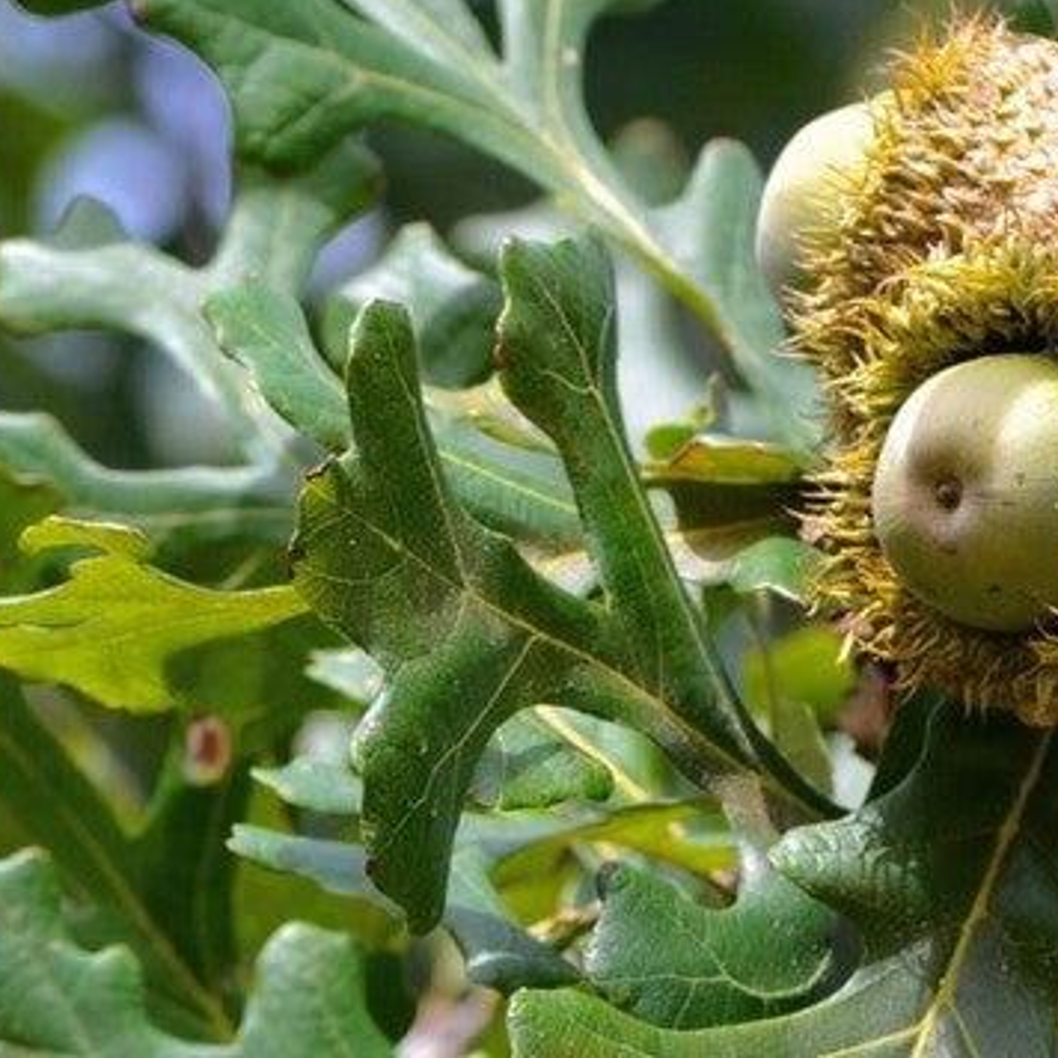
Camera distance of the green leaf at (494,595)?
389 millimetres
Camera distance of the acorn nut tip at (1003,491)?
377 millimetres
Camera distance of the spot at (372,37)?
493 millimetres
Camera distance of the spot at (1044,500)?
380 millimetres
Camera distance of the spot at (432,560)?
383 millimetres
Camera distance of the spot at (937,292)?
391 millimetres
